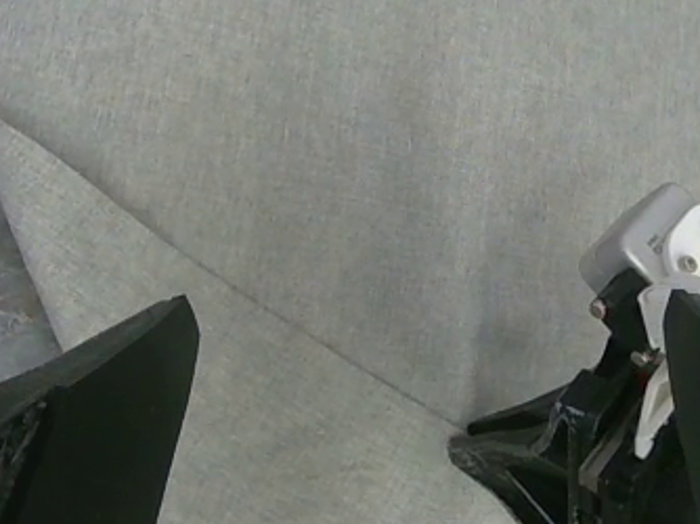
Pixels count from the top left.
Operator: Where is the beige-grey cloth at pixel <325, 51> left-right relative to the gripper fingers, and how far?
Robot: 2.0 inches to the left
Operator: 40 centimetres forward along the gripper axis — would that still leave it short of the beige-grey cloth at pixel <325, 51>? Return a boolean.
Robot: False
